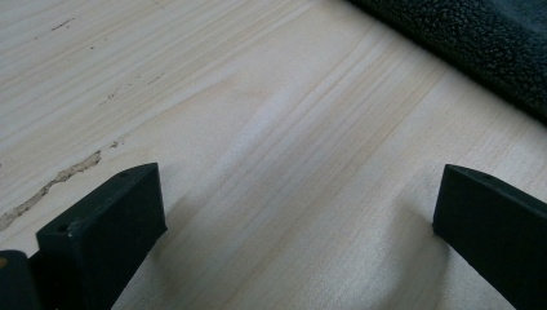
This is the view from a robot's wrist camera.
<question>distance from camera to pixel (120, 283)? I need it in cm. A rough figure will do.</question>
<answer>about 7 centimeters</answer>
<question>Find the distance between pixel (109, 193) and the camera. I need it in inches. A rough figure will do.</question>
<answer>about 3 inches</answer>
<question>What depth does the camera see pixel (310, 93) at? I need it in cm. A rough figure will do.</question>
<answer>about 12 centimeters</answer>
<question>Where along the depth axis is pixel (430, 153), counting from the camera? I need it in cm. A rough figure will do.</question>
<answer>about 11 centimeters</answer>
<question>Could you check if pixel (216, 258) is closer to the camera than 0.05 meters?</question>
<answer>nope</answer>
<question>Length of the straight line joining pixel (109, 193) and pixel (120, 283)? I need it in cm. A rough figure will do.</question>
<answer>about 2 centimeters</answer>
